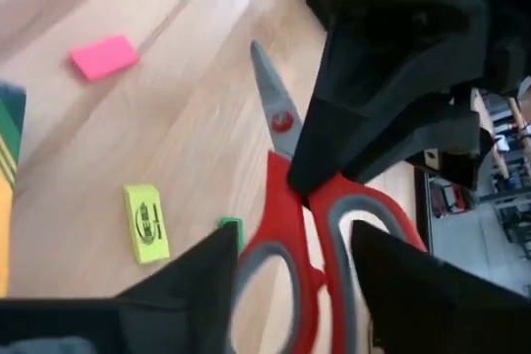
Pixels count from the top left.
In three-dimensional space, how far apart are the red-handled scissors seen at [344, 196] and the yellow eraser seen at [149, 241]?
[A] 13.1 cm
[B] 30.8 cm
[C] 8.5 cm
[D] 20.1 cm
A
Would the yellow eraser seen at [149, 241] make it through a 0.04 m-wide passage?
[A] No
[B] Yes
B
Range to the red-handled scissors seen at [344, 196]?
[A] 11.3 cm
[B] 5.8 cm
A
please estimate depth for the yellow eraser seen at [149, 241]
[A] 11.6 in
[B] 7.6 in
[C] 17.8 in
B
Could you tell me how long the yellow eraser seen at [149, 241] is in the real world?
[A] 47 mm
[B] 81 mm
A
